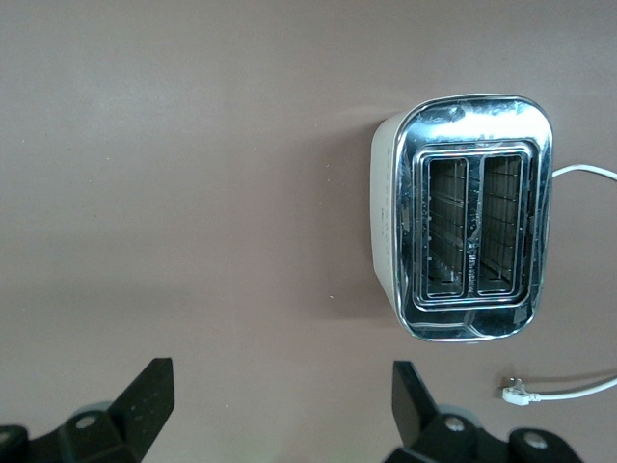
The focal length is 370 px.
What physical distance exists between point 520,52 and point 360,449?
2.136ft

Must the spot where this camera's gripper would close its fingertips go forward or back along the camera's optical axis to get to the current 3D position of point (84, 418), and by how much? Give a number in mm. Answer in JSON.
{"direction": "back", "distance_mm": 57}

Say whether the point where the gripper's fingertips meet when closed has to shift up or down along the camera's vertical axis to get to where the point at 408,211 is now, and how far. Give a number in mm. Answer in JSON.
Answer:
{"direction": "up", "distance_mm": 80}

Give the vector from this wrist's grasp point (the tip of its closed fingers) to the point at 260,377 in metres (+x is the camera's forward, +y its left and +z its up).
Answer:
(0.432, 0.069, -0.172)

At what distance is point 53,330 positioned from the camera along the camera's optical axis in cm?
57.8

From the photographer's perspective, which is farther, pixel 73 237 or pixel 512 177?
pixel 73 237

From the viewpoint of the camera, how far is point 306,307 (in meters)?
0.572

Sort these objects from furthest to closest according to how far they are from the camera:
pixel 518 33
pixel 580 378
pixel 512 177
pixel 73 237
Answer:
1. pixel 580 378
2. pixel 73 237
3. pixel 518 33
4. pixel 512 177

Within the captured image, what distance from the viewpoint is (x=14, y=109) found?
51.4 centimetres

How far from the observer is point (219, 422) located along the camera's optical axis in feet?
2.008

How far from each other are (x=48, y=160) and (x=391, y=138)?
0.482 metres

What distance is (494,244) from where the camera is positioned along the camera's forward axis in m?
0.407

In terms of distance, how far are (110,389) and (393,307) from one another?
1.614ft

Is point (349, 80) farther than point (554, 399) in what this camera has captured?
No

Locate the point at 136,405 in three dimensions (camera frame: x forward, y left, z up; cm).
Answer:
(11.7, 5.5, -5.5)

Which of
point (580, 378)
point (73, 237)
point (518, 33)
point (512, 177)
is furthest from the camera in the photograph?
point (580, 378)

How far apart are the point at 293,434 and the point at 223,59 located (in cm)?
58.9

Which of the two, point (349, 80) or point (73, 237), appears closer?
point (349, 80)

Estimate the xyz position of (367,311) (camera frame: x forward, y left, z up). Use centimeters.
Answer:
(57.3, -8.7, -12.0)

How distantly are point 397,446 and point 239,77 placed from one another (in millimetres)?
628

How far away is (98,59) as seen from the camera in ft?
1.646

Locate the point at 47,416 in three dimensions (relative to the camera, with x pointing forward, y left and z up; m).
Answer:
(0.609, 0.434, -0.302)

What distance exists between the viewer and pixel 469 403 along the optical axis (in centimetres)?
60.6

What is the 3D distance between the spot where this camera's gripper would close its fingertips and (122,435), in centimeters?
6.9

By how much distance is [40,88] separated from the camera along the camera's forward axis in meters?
0.509

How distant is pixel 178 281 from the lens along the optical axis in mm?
564

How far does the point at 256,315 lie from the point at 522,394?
432mm
